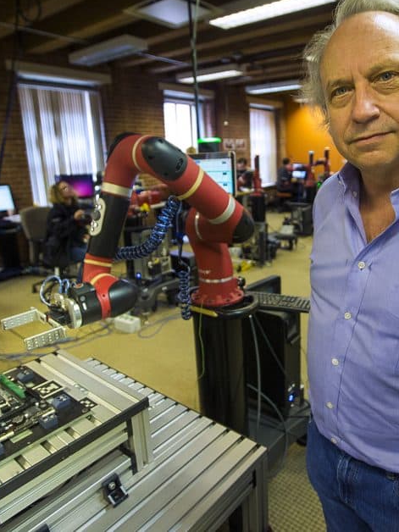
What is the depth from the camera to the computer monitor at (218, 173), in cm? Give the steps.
Edge pixels: (230, 151), (230, 194)
Real size across the view ~ 25.6 cm
Size in the image = 194 - 151 = 43 px
Focal length ~ 390 px
Distance from the camera = focal length * real size / size in the image = 390 * 25.6 / 43 = 232.2 cm
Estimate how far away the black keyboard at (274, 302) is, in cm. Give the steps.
Edge pixels: (247, 293), (309, 300)
Real size across the view ~ 29.4 cm
Size in the image = sqrt((309 - 247)**2 + (300 - 293)**2) = 62 px
Distance from the camera = focal length * real size / size in the image = 390 * 29.4 / 62 = 184.9 cm
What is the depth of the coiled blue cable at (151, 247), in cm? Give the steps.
Edge pixels: (118, 250), (191, 316)
Real size across the view ~ 26.2 cm
Size in the image = sqrt((191 - 118)**2 + (316 - 250)**2) = 98 px
Distance from the camera = focal length * real size / size in the image = 390 * 26.2 / 98 = 104.3 cm
